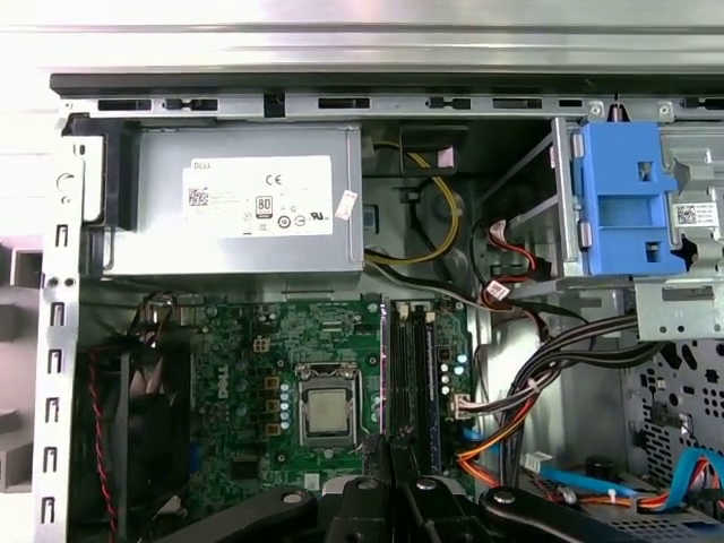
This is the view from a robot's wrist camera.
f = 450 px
[INFO] straight-line distance the processor socket at (322, 411) to the grey power supply at (239, 198): 19.4 centimetres
[INFO] camera range to the long black socket rails at (410, 375): 36.2 centimetres
[INFO] camera depth of the motherboard at (261, 341): 35.8 centimetres
[INFO] the processor socket at (322, 411) or the spot at (375, 104) in front: the spot at (375, 104)
[INFO] distance camera to the grey power supply at (239, 198): 23.4 centimetres
[INFO] the spot at (277, 425) z-depth: 35.2 centimetres
[INFO] the spot at (318, 239) depth: 23.3 centimetres
